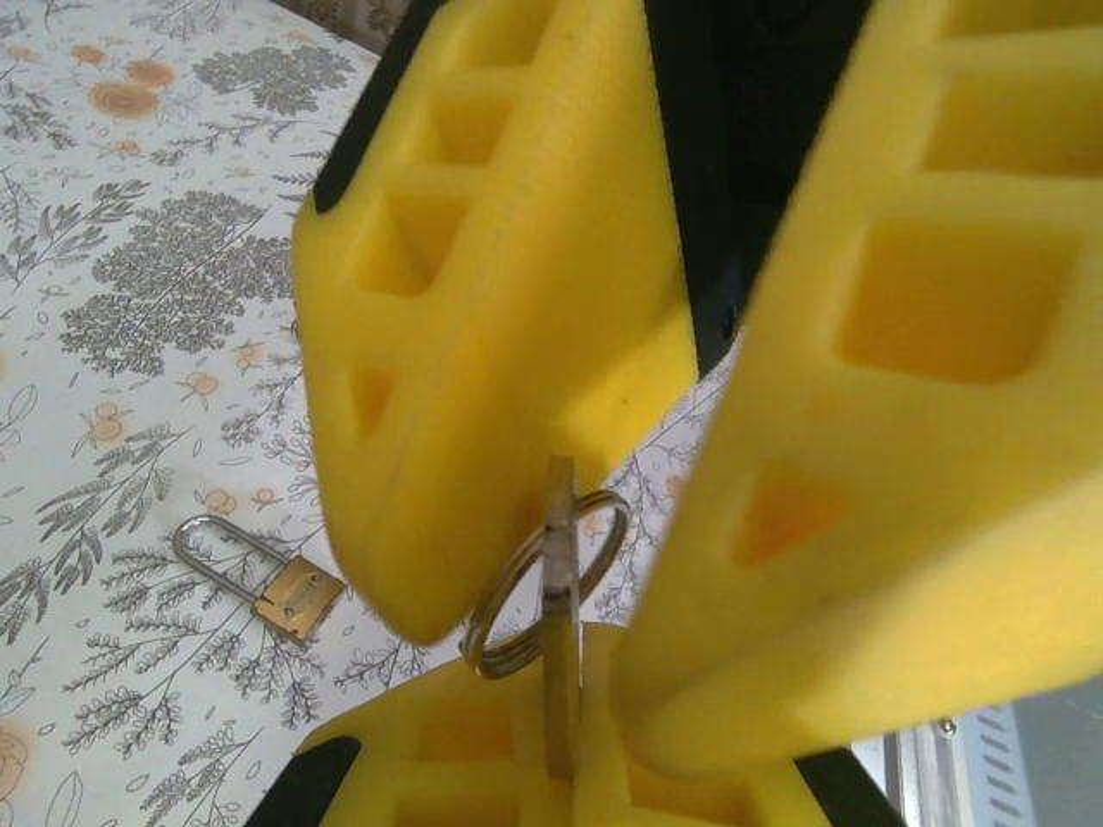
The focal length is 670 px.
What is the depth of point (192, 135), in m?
0.446
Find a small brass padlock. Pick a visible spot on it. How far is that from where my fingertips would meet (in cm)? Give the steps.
Where the fingertips would meet: at (570, 660), depth ≈ 9.4 cm
Small brass padlock: at (297, 602), depth ≈ 27.6 cm
Forward = object depth - fingertip depth = 27.6 - 9.4 = 18.2 cm
Right of the fingertips ≈ -10.9 cm
Down from the fingertips ≈ 4.3 cm
Straight-line distance = sqrt(forward^2 + right^2 + down^2) = sqrt(18.2^2 + (-10.9)^2 + 4.3^2) = 21.6 cm
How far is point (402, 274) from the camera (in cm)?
6.5
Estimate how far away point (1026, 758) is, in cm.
36.7
